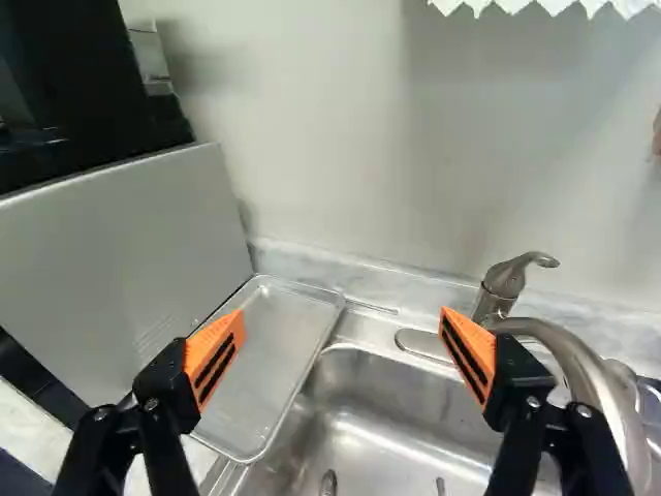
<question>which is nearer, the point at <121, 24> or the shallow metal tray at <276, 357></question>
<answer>The point at <121, 24></answer>
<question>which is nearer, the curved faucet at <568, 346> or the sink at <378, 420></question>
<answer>The curved faucet</answer>
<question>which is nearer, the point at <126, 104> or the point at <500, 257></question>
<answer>The point at <126, 104></answer>
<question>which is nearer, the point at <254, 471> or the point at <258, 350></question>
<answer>The point at <254, 471></answer>
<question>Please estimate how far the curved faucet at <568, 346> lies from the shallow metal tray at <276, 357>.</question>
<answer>15.7 inches</answer>
